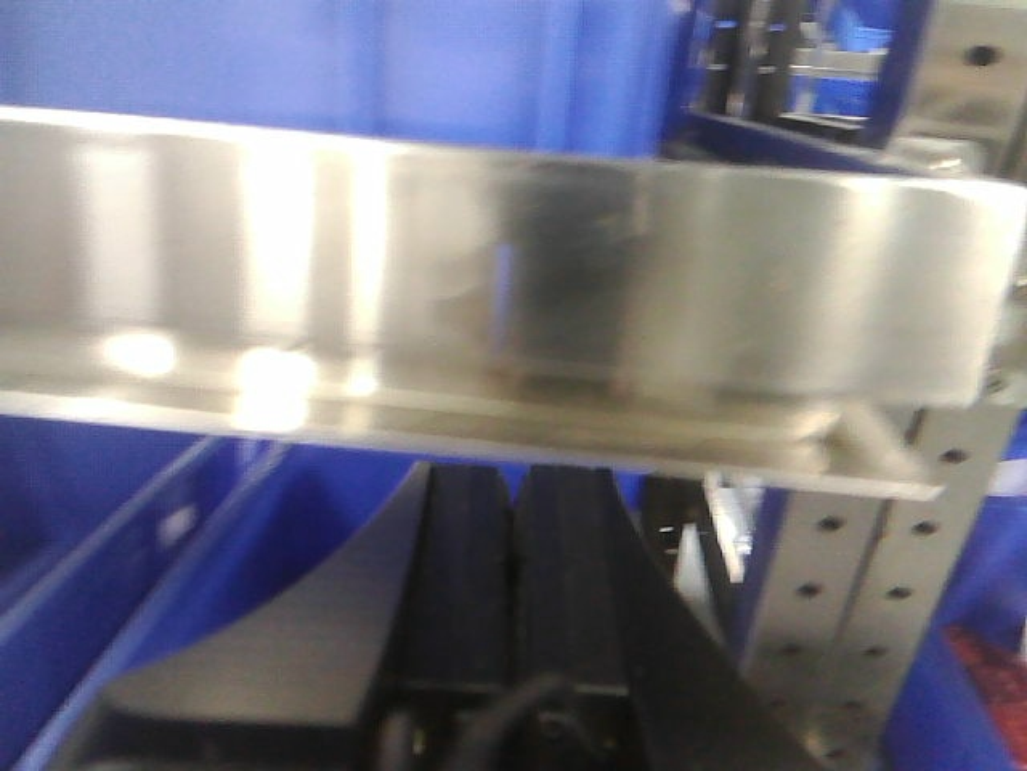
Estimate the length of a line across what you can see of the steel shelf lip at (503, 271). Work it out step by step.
True span ≈ 9.6 cm
Opposite edges: (487, 447), (515, 151)
Span in pixels = √((515 - 487)² + (447 - 151)²) = 297 px
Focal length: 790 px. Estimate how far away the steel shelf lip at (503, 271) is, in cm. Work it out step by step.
Distance from the camera = focal length · true span / span in pixels = 790 · 9.6 / 297 = 25.5 cm
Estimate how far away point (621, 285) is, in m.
0.241
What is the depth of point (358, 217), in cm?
24.6
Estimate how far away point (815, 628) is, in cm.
46.9
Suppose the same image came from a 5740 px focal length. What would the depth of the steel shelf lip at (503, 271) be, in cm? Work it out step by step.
Distance from the camera = focal length · true span / span in pixels = 5740 · 9.6 / 297 = 185.5 cm
